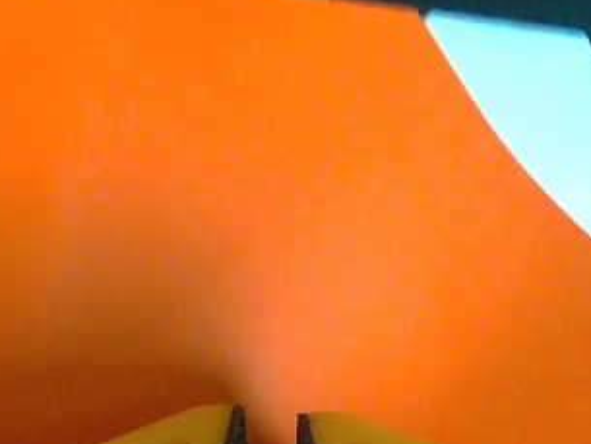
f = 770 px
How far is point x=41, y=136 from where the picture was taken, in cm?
8.7 cm

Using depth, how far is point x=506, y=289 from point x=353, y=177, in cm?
3.3 cm

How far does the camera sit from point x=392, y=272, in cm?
11.2 cm

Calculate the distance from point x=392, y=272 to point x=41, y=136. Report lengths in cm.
5.3 cm

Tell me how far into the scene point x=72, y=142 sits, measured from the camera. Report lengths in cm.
8.9 cm

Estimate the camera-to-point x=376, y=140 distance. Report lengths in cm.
11.2 cm

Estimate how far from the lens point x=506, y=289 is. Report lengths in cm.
12.3 cm

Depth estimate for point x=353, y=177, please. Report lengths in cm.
10.9 cm

